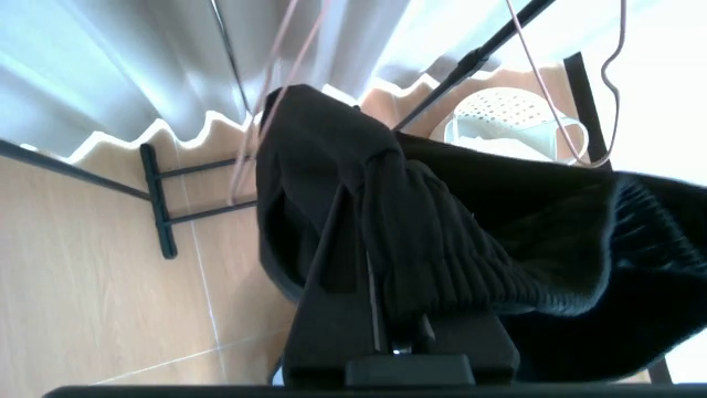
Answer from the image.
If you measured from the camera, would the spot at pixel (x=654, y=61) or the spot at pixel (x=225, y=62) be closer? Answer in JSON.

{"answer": "spot at pixel (x=225, y=62)"}

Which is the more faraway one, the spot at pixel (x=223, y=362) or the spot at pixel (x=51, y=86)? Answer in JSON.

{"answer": "spot at pixel (x=223, y=362)"}

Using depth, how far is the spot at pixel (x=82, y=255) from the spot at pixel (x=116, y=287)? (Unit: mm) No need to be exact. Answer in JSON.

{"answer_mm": 153}

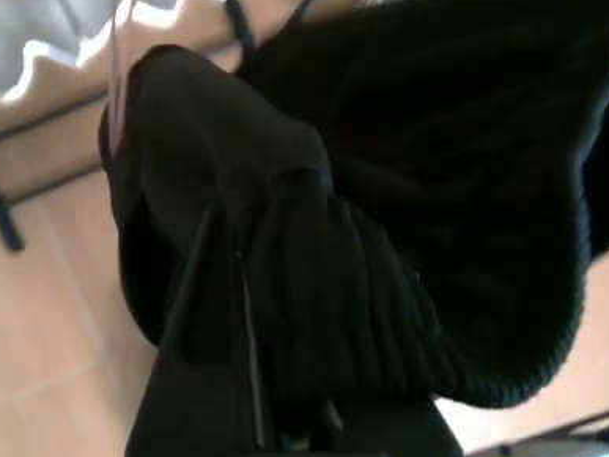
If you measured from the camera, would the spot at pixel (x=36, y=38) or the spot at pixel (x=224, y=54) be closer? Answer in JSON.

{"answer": "spot at pixel (x=36, y=38)"}

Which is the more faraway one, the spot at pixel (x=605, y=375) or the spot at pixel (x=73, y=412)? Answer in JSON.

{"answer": "spot at pixel (x=605, y=375)"}

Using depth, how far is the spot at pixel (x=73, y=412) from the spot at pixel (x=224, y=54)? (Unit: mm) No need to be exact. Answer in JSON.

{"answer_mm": 994}

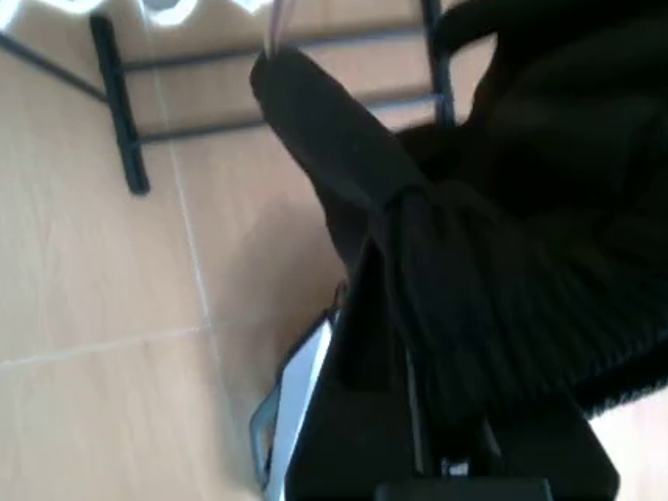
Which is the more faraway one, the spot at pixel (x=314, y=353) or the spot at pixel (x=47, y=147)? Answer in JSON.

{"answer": "spot at pixel (x=47, y=147)"}

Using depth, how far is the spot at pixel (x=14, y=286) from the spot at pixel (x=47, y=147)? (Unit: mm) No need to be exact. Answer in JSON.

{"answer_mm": 325}

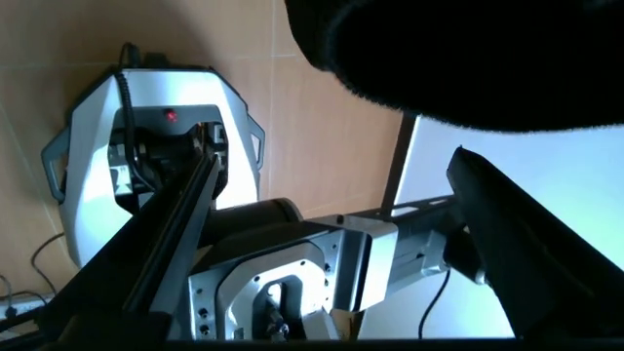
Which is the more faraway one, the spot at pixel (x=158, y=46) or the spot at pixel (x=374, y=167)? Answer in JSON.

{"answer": "spot at pixel (x=374, y=167)"}

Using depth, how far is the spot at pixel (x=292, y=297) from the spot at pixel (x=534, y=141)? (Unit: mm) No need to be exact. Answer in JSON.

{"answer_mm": 1369}

